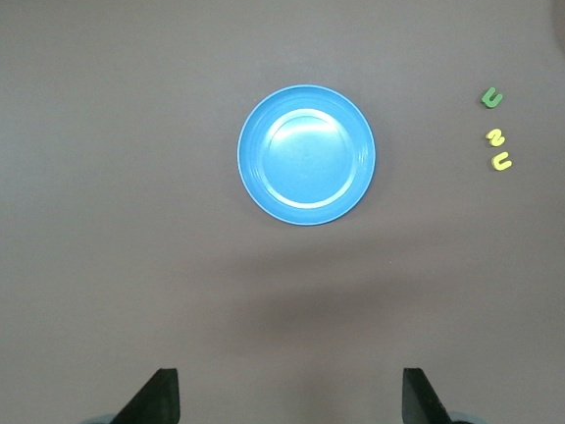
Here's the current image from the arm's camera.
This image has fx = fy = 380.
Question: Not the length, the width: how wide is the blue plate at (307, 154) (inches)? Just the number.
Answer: 7.7

